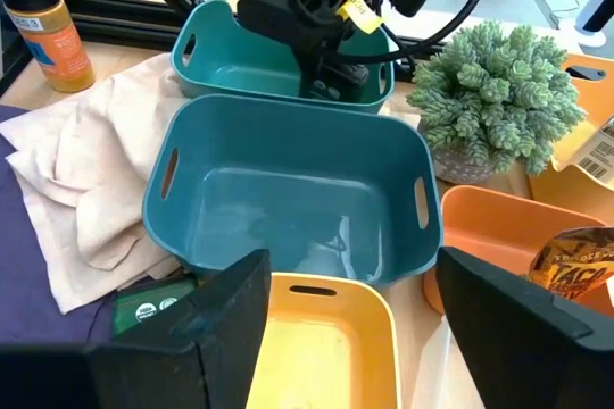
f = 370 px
how far ahead of the gripper tips is the orange tray @ [499, 226] along its axis
Give it in inches. A rough figure will do. -> 8 inches
In the gripper's own frame, what is the left/right and up/down move toward the purple cloth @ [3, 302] in inches? A rough figure will do. -> left: 9 inches; down: 4 inches
Advance the TCP 9 inches along its approach direction: would it remain short of the taco packet? Reply YES or NO. -> NO
State the lateral offset of the taco packet with respect to the gripper tips. Give it in inches. A rough figure will do. -> right: 6 inches
Quick check: fingertips to the purple cloth, along the approach axis, how far in inches? A rough figure will do. -> 5 inches
